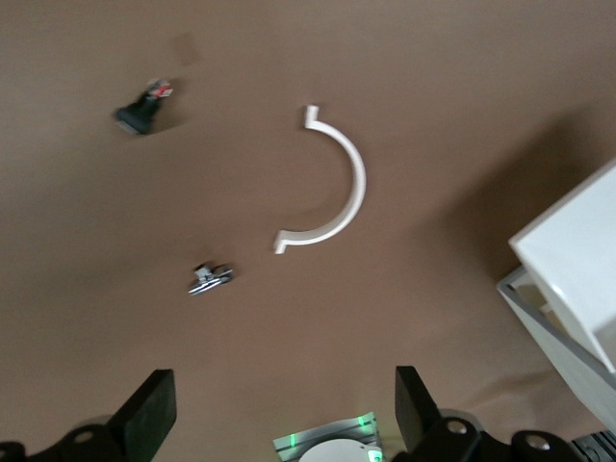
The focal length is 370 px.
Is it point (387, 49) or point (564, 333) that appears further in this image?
point (564, 333)

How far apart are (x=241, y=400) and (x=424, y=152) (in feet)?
1.619

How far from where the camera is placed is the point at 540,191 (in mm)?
540

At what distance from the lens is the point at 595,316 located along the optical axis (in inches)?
17.38

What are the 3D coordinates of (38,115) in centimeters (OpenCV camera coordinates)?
(-30.3, -13.4, 41.2)

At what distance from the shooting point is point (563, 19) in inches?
17.55

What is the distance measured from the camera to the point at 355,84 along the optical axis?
1.458 feet

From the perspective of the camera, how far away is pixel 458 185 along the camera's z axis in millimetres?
519

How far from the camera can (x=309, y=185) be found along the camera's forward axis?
489mm

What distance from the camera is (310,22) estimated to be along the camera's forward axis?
41.1cm

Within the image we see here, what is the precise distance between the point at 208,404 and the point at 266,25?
1.877 ft

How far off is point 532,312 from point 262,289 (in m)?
0.386

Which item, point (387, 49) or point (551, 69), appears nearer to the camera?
point (387, 49)

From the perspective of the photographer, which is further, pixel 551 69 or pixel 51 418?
pixel 51 418

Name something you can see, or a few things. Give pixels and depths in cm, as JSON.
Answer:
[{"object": "small black switch", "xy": [145, 110], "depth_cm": 39.7}, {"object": "white curved strip", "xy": [359, 183], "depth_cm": 48.4}]

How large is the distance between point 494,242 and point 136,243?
516 mm

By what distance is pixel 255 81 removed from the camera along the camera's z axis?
42.8cm

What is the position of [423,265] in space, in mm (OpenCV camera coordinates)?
(170, 45, 566)
